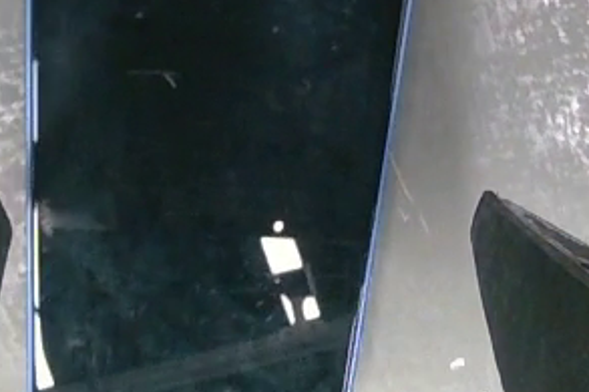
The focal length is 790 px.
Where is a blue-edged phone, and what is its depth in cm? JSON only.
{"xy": [220, 101], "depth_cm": 15.2}
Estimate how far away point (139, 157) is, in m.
0.16
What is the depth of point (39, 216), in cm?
16.3
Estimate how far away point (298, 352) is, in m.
0.17
